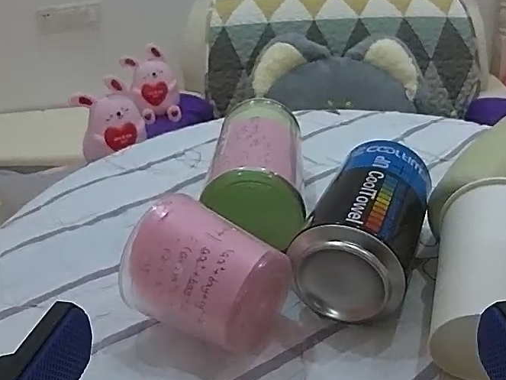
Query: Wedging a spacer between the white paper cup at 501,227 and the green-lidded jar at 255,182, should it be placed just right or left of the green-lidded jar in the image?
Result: Right.
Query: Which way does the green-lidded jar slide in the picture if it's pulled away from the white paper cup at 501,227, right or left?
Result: Left.
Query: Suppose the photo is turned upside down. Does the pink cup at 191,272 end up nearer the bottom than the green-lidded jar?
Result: No.
